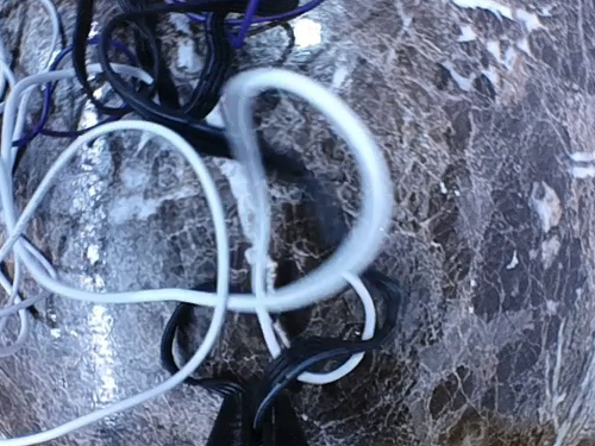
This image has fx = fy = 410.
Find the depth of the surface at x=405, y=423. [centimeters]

I'd say 12.3 centimeters.

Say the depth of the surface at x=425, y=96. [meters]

Estimated at 0.118 meters.

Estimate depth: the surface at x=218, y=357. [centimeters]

Estimated at 11.9 centimeters.

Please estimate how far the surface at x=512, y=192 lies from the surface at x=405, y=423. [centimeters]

roughly 8.3 centimeters

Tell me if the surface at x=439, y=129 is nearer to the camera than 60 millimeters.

nope

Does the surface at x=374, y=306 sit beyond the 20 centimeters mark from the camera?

nope

